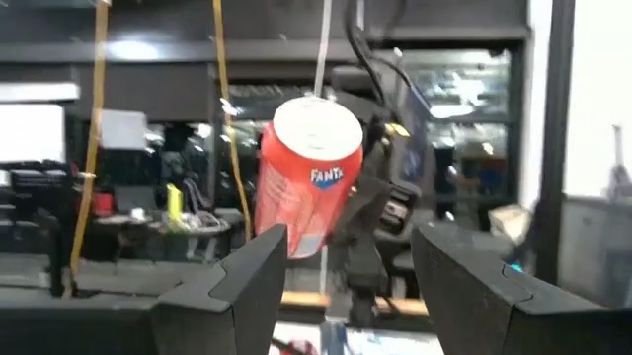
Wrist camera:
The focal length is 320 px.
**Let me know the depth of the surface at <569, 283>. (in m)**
1.157

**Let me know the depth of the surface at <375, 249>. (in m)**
0.686

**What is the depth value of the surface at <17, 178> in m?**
1.950

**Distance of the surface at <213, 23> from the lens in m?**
3.160

